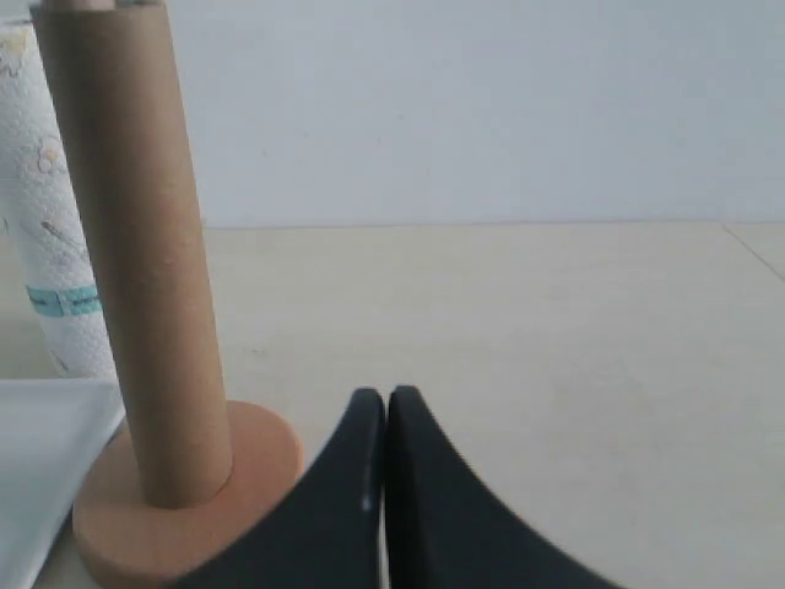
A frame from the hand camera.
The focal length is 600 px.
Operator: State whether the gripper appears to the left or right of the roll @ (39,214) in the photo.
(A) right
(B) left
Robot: (A) right
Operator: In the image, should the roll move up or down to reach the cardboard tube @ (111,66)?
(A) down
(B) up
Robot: (B) up
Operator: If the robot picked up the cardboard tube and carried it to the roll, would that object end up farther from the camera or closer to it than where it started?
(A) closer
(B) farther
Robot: (B) farther
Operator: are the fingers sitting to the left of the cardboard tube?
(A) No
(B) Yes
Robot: (A) No
